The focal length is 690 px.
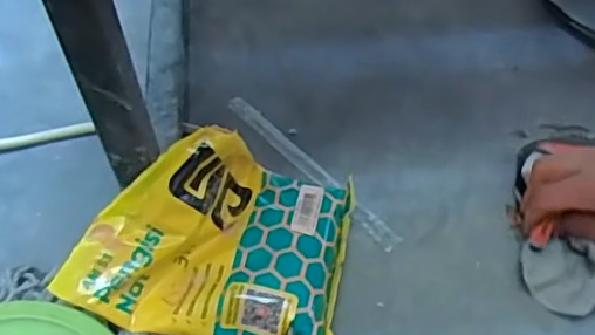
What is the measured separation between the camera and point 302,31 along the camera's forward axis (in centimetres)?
72.0

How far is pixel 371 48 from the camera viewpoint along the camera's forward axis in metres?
0.72

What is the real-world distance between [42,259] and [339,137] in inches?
11.05

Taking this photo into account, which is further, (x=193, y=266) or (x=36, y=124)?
(x=36, y=124)

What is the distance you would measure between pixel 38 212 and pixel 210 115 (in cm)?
17.7

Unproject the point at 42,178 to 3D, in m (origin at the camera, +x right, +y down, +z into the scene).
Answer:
(-0.229, 0.010, 0.623)

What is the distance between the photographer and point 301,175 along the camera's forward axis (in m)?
0.62

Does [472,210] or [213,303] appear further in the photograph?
[472,210]

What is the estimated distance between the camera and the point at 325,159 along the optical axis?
630mm

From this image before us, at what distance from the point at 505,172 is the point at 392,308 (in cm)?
17.2

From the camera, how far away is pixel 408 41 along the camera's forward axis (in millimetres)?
715

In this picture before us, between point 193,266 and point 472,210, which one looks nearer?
point 193,266

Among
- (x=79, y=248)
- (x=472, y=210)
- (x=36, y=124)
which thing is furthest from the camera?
(x=36, y=124)

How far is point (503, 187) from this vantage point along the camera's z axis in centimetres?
60.6

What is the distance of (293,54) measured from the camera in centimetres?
70.9

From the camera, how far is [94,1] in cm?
35.7

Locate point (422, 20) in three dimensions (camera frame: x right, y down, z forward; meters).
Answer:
(0.131, -0.155, 0.720)

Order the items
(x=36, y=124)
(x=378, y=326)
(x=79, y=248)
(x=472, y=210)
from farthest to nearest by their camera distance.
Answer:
(x=36, y=124), (x=472, y=210), (x=378, y=326), (x=79, y=248)

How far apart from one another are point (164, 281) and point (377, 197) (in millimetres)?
199

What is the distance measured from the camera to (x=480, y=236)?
579mm

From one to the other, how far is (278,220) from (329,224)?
4.1 cm

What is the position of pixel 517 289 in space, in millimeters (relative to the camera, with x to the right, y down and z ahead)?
(177, 98, 548)

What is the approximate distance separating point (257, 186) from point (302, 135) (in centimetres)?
9.3
